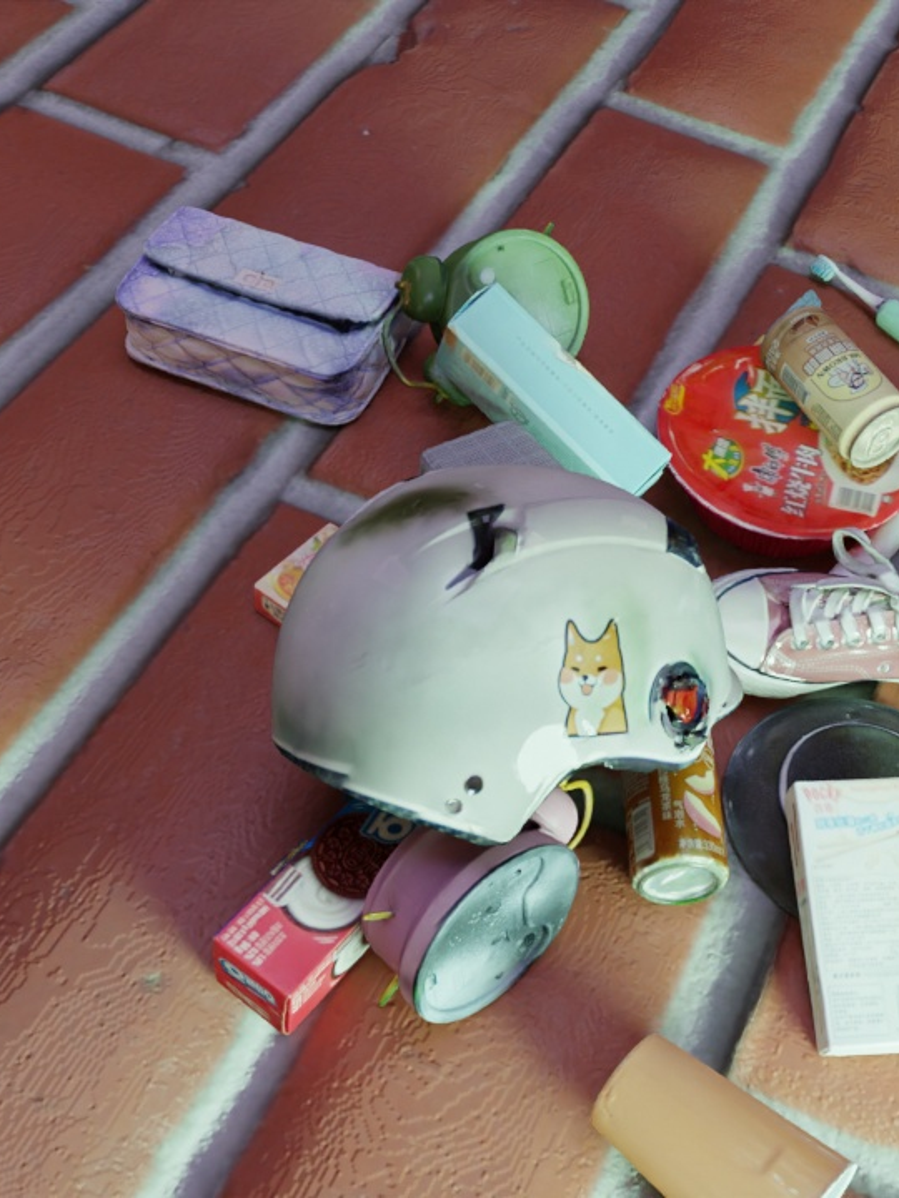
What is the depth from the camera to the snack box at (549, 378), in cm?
105.5
